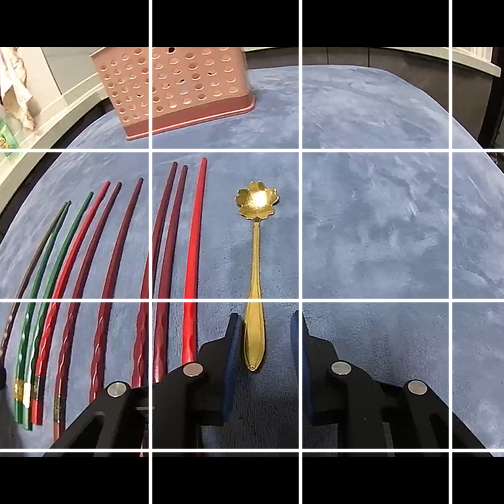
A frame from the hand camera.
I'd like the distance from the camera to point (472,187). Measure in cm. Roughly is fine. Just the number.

15

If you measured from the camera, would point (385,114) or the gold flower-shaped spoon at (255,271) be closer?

gold flower-shaped spoon at (255,271)

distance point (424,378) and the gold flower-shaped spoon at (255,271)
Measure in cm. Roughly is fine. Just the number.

11

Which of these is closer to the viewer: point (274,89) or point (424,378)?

point (424,378)

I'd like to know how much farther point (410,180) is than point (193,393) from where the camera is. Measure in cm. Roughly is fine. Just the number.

10

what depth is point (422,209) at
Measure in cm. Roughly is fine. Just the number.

15

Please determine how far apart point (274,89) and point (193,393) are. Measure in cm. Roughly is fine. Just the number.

38

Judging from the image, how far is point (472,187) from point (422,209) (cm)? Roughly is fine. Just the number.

7

